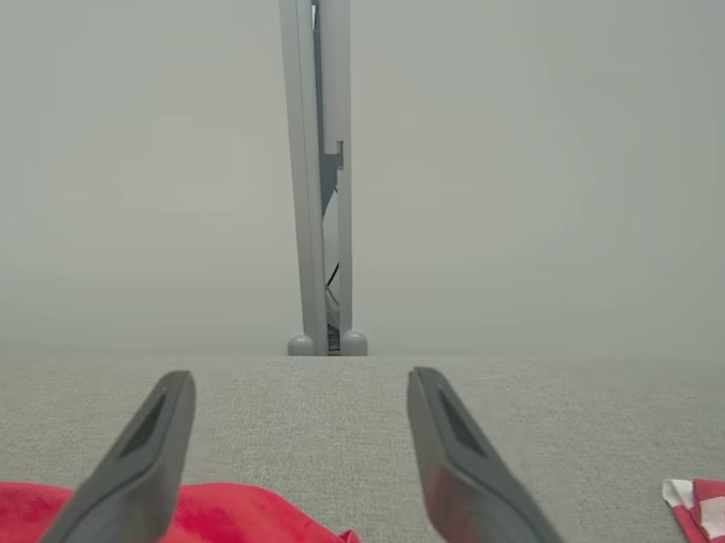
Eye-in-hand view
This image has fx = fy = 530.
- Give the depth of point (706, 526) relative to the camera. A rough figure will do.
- 27cm.
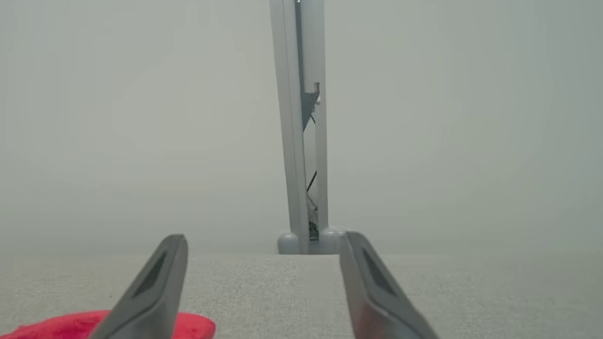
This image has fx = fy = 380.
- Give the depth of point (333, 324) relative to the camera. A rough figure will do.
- 29cm.
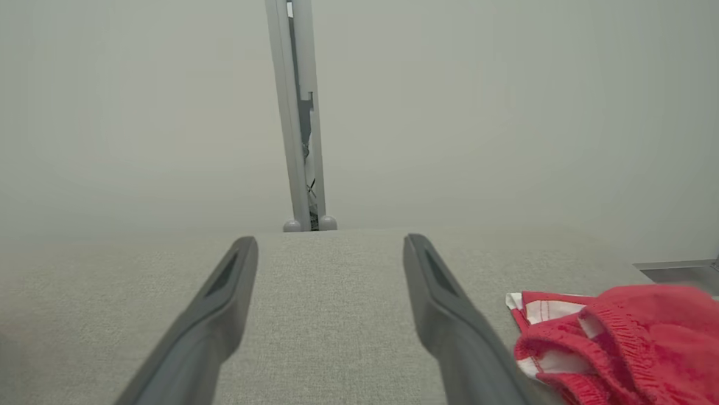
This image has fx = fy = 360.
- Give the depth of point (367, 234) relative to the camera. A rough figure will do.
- 48cm.
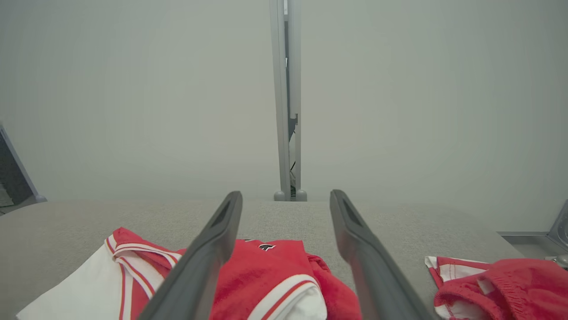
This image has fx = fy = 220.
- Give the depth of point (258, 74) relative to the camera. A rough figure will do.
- 63cm.
